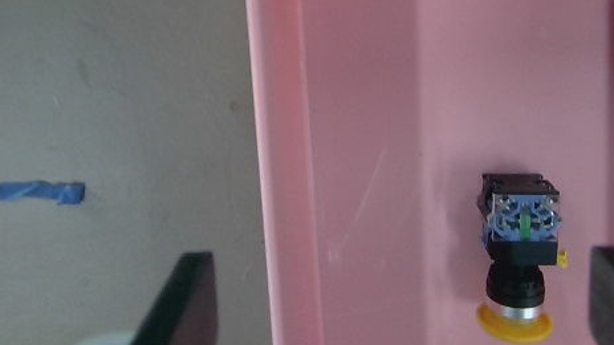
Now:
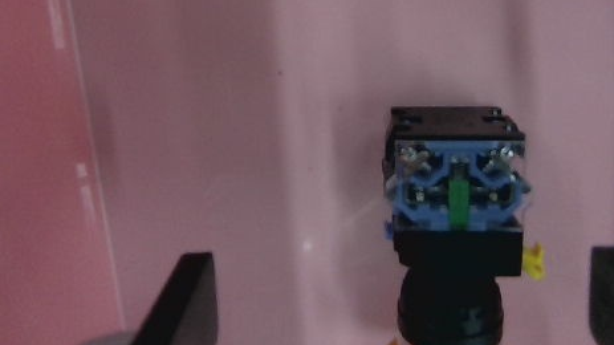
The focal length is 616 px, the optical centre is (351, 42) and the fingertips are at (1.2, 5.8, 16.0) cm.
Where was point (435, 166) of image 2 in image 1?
[513, 207]
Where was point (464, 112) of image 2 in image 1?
[524, 177]
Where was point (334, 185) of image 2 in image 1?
[448, 216]
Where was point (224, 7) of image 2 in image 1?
[392, 118]
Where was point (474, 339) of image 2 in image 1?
[531, 298]
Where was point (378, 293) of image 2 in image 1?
[469, 277]
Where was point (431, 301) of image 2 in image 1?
[508, 278]
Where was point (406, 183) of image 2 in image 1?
[498, 216]
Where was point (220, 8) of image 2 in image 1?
[390, 119]
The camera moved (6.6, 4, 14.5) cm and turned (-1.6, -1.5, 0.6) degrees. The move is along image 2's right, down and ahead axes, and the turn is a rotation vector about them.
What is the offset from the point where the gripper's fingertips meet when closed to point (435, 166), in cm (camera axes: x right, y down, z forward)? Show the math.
Same point in image 1: (513, 207)
Lens distortion: small
Without the rotation = (513, 207) rotated by (1.6, 1.5, -0.6) degrees = (531, 188)
Shift in x = 531 - 435 = 96 px
Pixels from centre = 531 - 351 = 180 px
Depth = (focal length × move right - pixels from centre × move ahead) / shift = (616 × 6.6 - 180 × 14.5) / 96 = (4065.6 - 2610) / 96 = 1455.6 / 96 = 15.2 cm
Right of the camera = (x - centre x) × depth / focal length = (435 - 351) × 15.2 / 616 = 2.1 cm
Down from the camera = (y - centre y) × depth / focal length = (166 - 42) × 15.2 / 616 = 3.1 cm
Offset = (right, down, depth) - fingertips = (2.1, 3.1, 15.2) - (1.2, 5.8, 16.0) = (0.9, -2.7, -0.8) cm
Between the fingers? no
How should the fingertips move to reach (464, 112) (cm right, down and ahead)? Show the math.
Same point in image 1: (524, 177)
Lens distortion: small
Without the rotation = (524, 177) rotated by (1.6, 1.5, -0.6) degrees = (542, 158)
Shift in x = 542 - 464 = 78 px
Pixels from centre = 542 - 351 = 191 px
Depth = (focal length × move right - pixels from centre × move ahead) / shift = (616 × 6.6 - 191 × 14.5) / 78 = (4065.6 - 2769.5) / 78 = 1296.1 / 78 = 16.6 cm
Right of the camera = (x - centre x) × depth / focal length = (464 - 351) × 16.6 / 616 = 3.0 cm
Down from the camera = (y - centre y) × depth / focal length = (112 - 42) × 16.6 / 616 = 1.9 cm
Offset = (right, down, depth) - fingertips = (3.0, 1.9, 16.6) - (1.2, 5.8, 16.0) = (1.8, -3.9, 0.6) cm
Between the fingers? no
